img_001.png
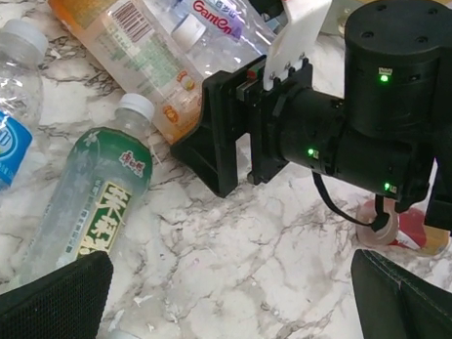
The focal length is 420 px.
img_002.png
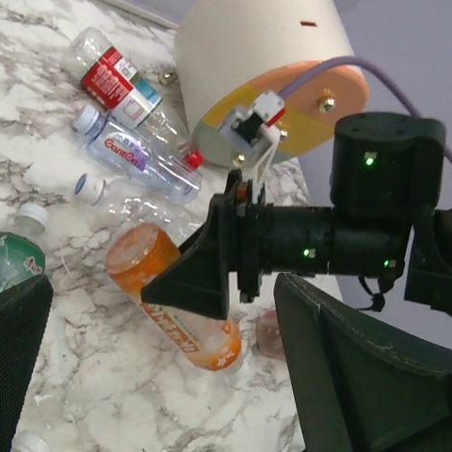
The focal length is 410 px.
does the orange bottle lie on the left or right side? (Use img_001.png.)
Left

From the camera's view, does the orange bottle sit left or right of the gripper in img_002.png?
Left

